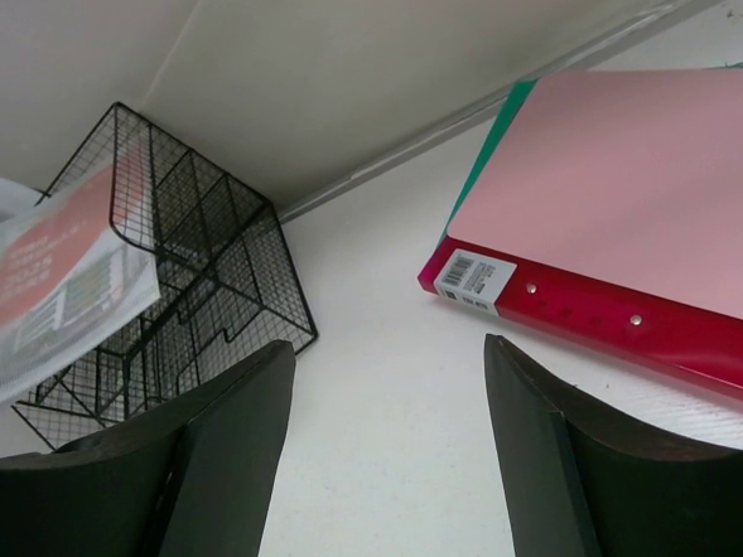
how much to nudge the hand left or right for the glossy red plastic folder
[A] 182 millimetres left [B] 182 millimetres right
Answer: B
Along the gripper's forward direction, how far do the fingertips have left to the glossy red plastic folder?
[A] 206 millimetres [B] 101 millimetres
Answer: A
